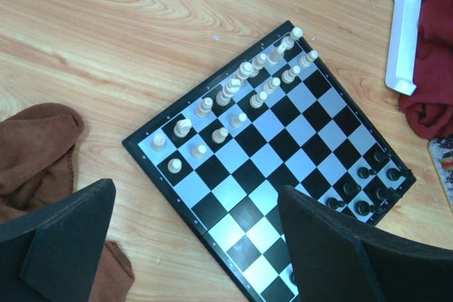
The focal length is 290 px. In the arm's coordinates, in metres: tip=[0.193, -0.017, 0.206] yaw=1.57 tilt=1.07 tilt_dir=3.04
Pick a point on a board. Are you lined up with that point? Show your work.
Board: at (368, 184)
Spot straight below the gripper: (168, 199)
Offset right in the picture ≈ 0.262 m
Offset up in the picture ≈ 0.023 m
Picture right, in the arm's axes = (cos(yaw), sin(yaw)) = (cos(1.57), sin(1.57)) = (0.001, 1.000)
Picture up, in the arm's axes = (-sin(yaw), cos(yaw)) = (-1.000, 0.001)
Move = offset right × picture right + offset up × picture up = 0.262 × (0.001, 1.000) + 0.023 × (-1.000, 0.001) = (-0.023, 0.262) m
New position = tip + move = (0.193, -0.017) + (-0.023, 0.262) = (0.170, 0.245) m
Distance to move = √((-0.023)² + 0.262²) = 0.263 m
Lined up (within 0.02 m)? 0.263 ≥ 0.02, so no
